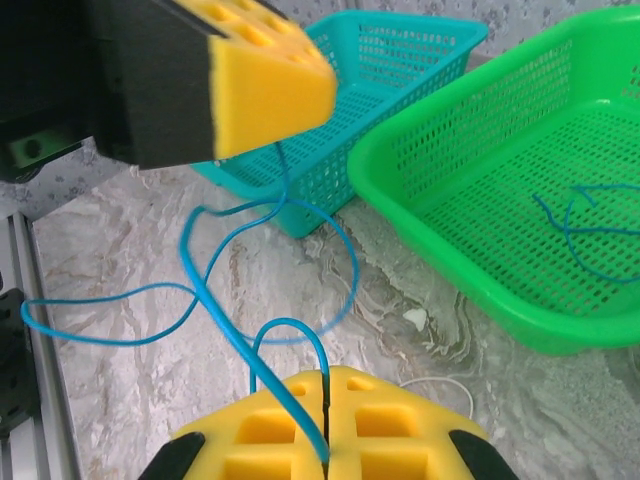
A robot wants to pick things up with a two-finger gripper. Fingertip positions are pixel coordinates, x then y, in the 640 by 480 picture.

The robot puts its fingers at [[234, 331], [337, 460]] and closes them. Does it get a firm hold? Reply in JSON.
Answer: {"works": false, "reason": "finger_hits_object"}

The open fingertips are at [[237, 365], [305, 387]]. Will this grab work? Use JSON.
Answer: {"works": false, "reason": "too_narrow"}

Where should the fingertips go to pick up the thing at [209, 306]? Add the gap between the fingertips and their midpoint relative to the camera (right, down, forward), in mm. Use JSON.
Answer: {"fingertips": [[196, 356], [269, 299]], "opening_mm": 26, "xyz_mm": [-25, 25, 113]}

